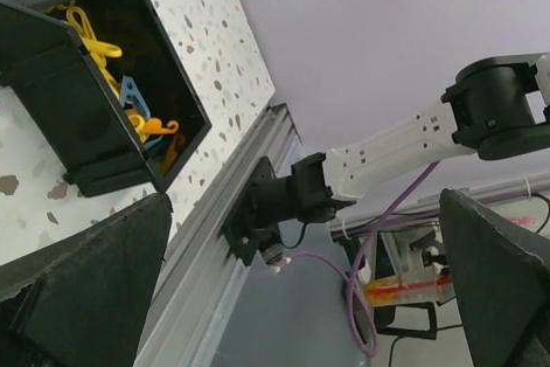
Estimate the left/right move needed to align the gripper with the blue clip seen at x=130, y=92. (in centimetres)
Left 17.6cm
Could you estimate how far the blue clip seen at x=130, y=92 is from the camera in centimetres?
About 42.0cm
